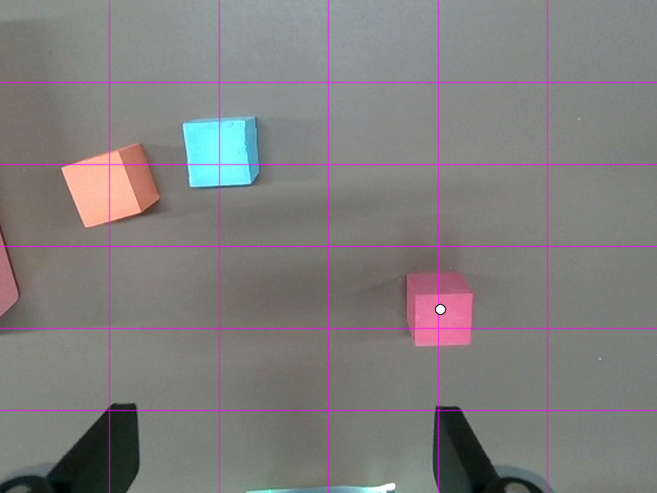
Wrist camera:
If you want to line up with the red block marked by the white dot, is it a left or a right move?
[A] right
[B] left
[A]
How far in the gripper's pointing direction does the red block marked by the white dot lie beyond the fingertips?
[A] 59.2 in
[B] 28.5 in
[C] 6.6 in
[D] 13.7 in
[D]
